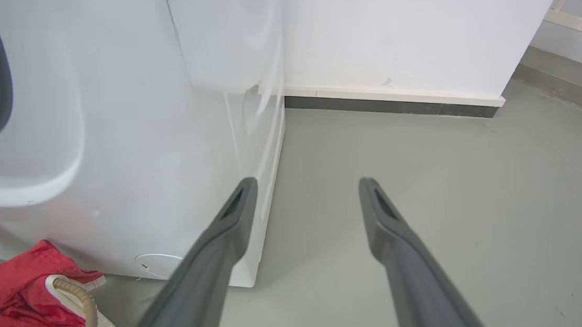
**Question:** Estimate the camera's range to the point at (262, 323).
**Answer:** approximately 16.5 inches

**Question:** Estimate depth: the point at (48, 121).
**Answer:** approximately 9.2 inches

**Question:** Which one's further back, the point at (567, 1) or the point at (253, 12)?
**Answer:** the point at (567, 1)

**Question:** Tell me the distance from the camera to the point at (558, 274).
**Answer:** approximately 17.4 inches

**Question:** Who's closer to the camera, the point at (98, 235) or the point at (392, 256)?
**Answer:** the point at (392, 256)

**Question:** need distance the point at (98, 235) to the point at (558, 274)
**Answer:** approximately 30.6 inches

